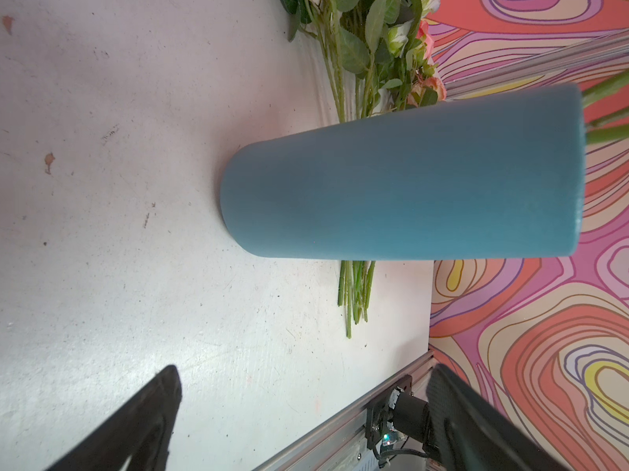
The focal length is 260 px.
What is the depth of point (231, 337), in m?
0.23
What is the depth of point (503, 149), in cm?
10.5
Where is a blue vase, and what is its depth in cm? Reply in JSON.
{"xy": [450, 180], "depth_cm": 11.6}
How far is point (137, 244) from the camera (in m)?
0.18
